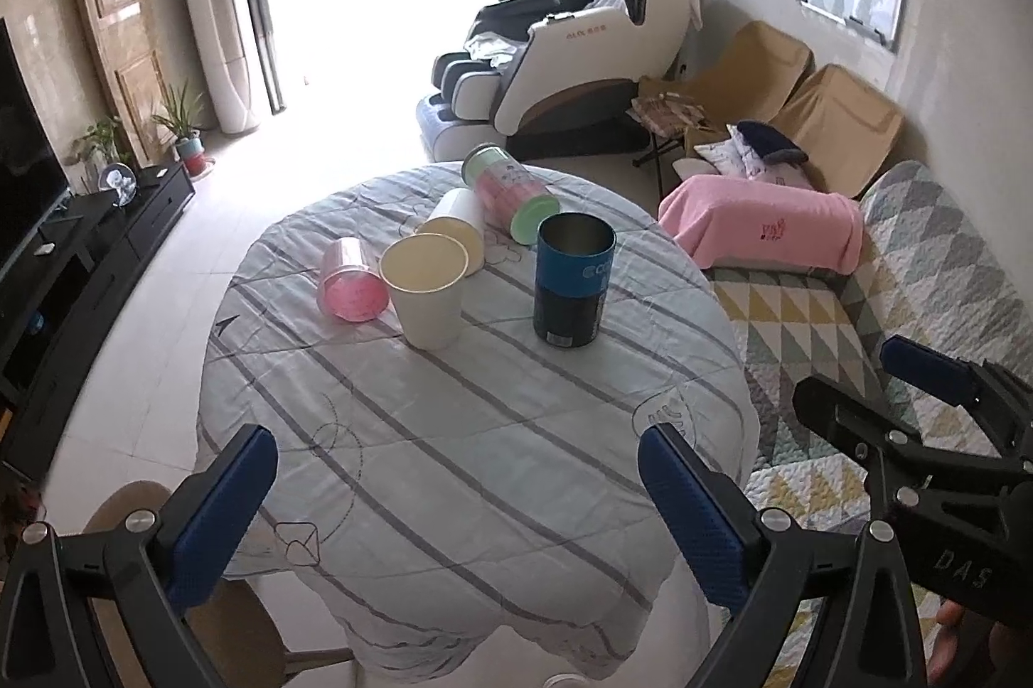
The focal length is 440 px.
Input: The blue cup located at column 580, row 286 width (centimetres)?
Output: Around 6 cm, I'd say.
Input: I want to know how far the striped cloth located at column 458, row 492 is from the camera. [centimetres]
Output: About 31 cm.
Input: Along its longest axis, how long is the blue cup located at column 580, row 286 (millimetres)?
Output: I'd put the blue cup located at column 580, row 286 at 121 mm.
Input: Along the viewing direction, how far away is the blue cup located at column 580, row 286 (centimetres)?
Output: Close to 34 cm.
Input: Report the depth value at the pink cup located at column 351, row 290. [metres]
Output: That's 0.40 m.
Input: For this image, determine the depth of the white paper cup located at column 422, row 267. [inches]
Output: The camera is 15 in from the white paper cup located at column 422, row 267.
